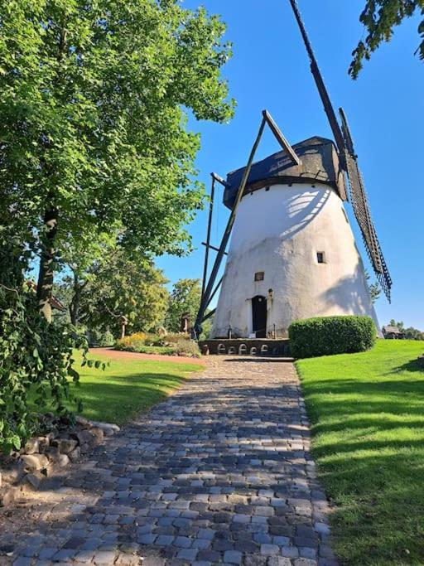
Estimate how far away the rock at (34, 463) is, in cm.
408.2
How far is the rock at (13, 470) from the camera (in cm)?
373.8
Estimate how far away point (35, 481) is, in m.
3.834
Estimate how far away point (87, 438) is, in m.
5.109
